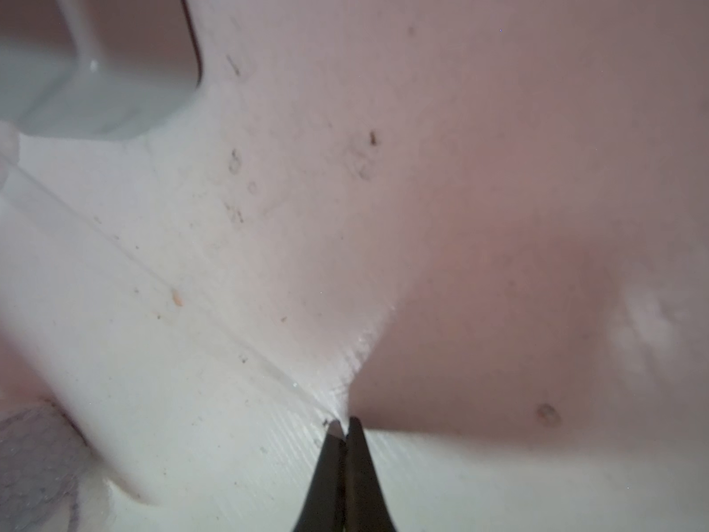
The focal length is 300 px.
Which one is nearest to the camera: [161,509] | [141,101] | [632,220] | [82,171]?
[632,220]

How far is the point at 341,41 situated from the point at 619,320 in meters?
0.080

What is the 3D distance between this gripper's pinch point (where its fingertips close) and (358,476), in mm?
26

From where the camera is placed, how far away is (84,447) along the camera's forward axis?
234 mm

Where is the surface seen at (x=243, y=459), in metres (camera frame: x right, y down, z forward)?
(-0.053, 0.086, 0.141)

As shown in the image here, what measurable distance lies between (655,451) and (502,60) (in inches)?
3.32

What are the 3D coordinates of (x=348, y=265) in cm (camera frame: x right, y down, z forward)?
(-0.2, 0.0, 8.4)

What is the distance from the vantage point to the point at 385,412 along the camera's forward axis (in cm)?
9.7

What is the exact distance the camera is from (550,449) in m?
0.077

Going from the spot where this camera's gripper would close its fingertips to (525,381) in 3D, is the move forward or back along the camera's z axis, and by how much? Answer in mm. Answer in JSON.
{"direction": "back", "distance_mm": 21}

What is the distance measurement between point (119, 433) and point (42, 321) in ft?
0.276

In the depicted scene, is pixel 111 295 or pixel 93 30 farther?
pixel 111 295

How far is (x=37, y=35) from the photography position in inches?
2.24

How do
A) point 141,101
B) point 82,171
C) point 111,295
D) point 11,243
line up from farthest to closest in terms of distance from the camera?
point 11,243 → point 111,295 → point 82,171 → point 141,101

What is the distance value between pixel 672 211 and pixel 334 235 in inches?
2.67

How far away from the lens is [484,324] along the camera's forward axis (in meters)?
0.074

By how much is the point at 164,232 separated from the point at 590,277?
12.8 centimetres

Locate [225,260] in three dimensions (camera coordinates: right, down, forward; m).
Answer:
(-0.044, -0.002, 0.101)

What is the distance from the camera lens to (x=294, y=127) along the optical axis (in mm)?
76

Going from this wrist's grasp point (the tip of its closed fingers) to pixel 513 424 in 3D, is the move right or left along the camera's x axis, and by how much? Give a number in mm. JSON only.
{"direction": "right", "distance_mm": 43}

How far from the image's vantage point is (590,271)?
0.200ft

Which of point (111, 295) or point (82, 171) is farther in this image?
point (111, 295)

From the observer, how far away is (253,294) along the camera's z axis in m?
0.102

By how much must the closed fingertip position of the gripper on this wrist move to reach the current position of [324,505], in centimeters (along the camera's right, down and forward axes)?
(-0.6, -0.3, -3.2)

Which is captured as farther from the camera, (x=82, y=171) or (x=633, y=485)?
(x=82, y=171)

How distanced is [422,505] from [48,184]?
19.6 centimetres

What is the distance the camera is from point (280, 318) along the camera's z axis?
0.101 m
